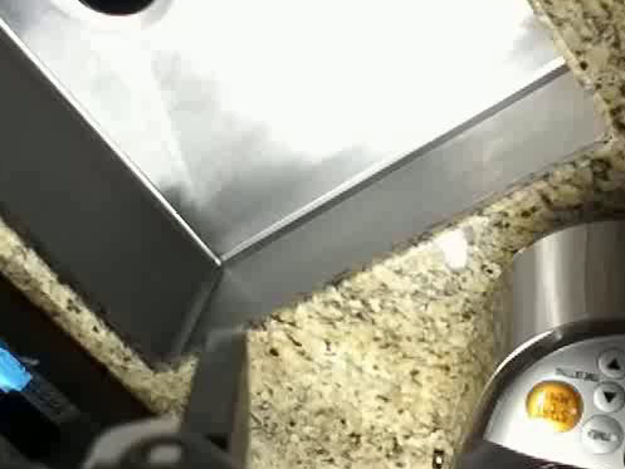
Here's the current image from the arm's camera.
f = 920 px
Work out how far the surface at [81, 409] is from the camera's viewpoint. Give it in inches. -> Roughly 27.0 inches.
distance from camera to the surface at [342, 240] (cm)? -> Maybe 63.0 centimetres.
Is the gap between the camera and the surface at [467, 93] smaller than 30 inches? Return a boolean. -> true
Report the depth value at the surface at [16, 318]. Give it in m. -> I'd estimate 0.679 metres.
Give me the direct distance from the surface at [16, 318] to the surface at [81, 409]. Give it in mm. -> Roughly 82 millimetres in a straight line.
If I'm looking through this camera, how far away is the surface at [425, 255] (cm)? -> Close to 60.2 centimetres.
